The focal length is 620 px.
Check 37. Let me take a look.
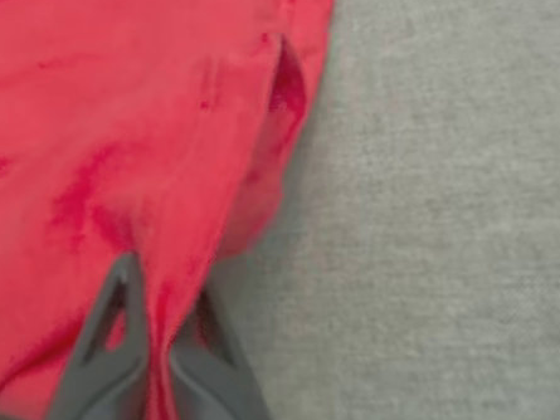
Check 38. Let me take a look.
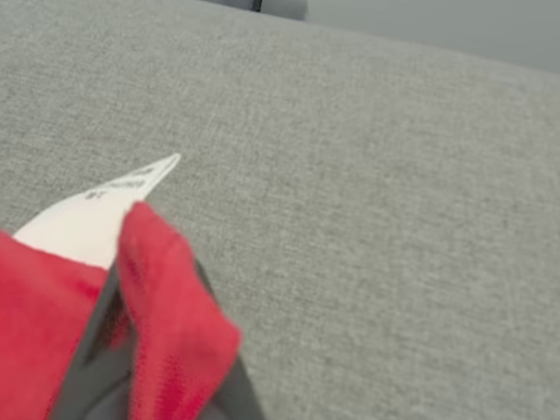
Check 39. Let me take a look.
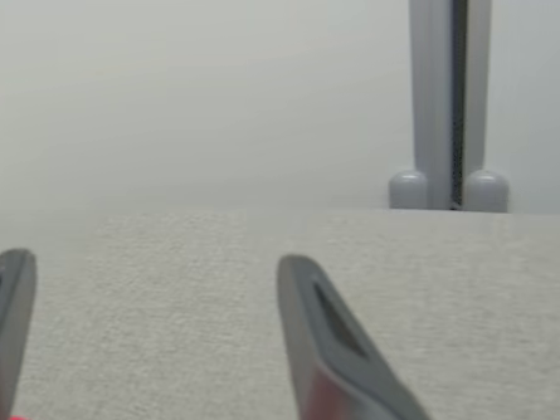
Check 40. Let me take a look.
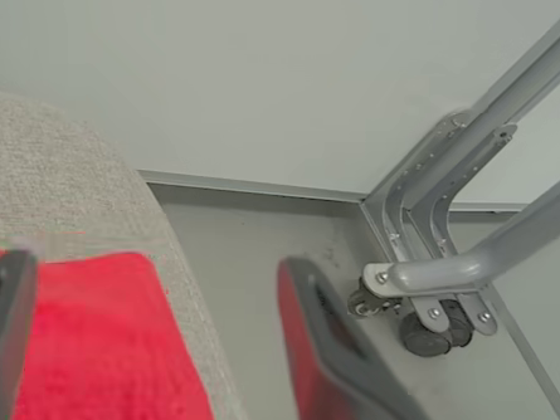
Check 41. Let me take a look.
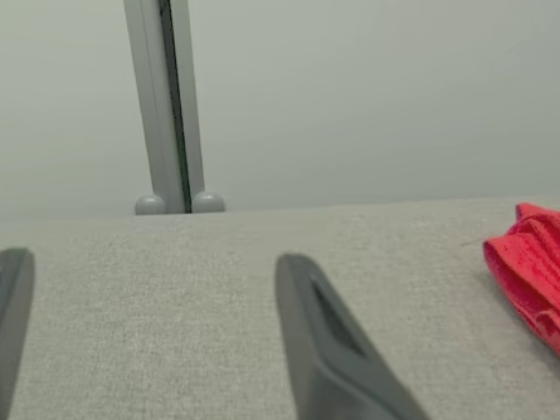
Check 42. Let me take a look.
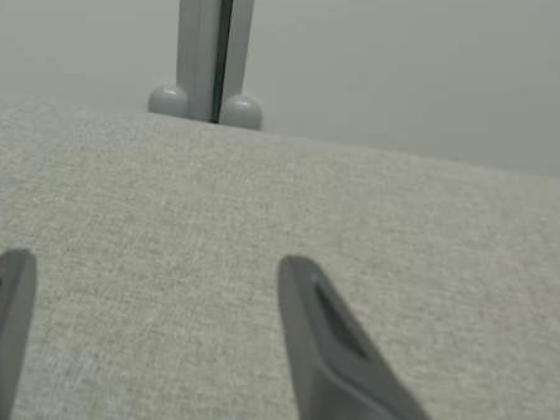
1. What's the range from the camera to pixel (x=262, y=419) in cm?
~15.4 cm.
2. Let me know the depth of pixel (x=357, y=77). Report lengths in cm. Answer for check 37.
~18.7 cm.
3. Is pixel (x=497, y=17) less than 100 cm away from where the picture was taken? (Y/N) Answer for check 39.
Y.
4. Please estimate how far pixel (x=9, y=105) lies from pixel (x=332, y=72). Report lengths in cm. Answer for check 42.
~33.3 cm.
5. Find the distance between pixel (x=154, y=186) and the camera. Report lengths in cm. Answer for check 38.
~18.0 cm.
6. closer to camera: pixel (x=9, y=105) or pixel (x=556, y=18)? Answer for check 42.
Pixel (x=9, y=105).
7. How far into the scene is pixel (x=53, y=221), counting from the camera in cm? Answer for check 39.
~43.3 cm.
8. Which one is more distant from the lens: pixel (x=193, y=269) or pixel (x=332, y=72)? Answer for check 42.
Pixel (x=332, y=72).
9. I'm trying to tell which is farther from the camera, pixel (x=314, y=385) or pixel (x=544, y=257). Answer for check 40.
Pixel (x=544, y=257).
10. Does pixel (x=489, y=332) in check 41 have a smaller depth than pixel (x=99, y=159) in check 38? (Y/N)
N.
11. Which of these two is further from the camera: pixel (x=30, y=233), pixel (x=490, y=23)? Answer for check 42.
Pixel (x=490, y=23).
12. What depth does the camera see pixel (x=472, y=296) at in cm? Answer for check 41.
~33.6 cm.
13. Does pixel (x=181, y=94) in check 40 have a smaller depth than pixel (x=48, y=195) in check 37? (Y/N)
N.
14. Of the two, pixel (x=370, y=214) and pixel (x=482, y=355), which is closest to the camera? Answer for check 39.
Pixel (x=482, y=355).
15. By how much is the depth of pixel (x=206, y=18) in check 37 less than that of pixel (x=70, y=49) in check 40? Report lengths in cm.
33.3 cm.
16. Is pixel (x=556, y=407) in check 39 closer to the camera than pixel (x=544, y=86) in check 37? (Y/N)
N.
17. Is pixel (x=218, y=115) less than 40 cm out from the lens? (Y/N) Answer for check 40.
N.
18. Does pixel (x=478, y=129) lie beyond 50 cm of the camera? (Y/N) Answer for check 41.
Y.
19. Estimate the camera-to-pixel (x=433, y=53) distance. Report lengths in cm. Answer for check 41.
~66.7 cm.
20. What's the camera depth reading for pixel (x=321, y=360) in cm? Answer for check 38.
~15.0 cm.
